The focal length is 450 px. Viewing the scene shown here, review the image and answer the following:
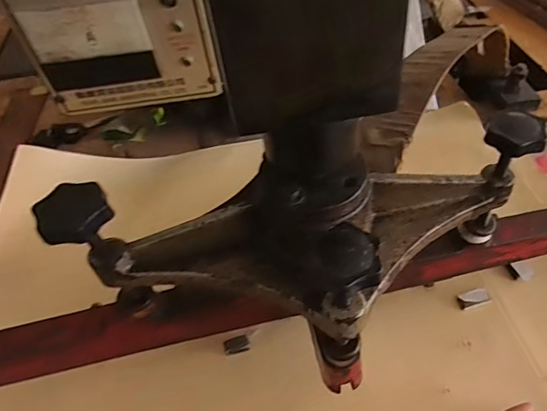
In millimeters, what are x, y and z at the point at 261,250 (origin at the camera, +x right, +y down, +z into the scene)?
(-4, 25, 249)

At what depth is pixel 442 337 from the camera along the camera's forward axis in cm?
33.3

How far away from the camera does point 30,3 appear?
39.9 centimetres

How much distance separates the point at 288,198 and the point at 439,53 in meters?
0.265

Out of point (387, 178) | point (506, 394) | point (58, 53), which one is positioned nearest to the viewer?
point (387, 178)

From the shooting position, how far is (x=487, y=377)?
0.308 metres

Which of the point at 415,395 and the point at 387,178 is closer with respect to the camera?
the point at 387,178

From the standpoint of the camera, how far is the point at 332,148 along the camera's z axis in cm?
21.6

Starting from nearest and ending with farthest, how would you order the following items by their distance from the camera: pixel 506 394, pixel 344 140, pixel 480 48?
pixel 344 140, pixel 506 394, pixel 480 48

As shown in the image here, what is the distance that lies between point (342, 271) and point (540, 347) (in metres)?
0.236

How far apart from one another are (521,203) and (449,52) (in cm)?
16.7

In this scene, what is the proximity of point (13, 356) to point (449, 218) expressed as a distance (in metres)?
0.288

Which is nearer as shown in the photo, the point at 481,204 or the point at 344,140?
the point at 344,140

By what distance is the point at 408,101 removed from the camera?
356 millimetres

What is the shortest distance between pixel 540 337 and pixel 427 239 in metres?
0.160

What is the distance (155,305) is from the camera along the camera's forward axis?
295mm

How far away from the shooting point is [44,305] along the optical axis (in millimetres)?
452

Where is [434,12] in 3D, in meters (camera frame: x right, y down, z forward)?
(0.234, -0.274, 0.620)

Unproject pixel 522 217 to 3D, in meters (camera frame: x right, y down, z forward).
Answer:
(0.192, 0.009, 0.316)

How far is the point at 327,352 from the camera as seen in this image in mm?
255

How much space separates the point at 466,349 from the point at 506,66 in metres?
0.377

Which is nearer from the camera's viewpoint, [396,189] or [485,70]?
[396,189]

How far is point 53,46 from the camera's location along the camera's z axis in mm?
421
